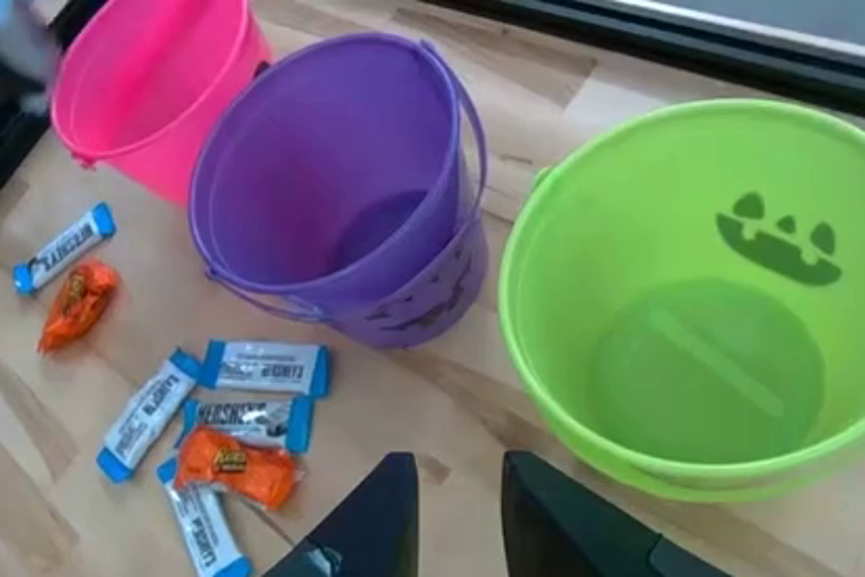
Operator: Estimate the left/right move needed to align the gripper with the lime green bucket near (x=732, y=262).
Robot: Right: 14.4 centimeters.
Operator: Distance the end effector must still advance to draw even with the lime green bucket?
Robot: 22.9 centimeters.
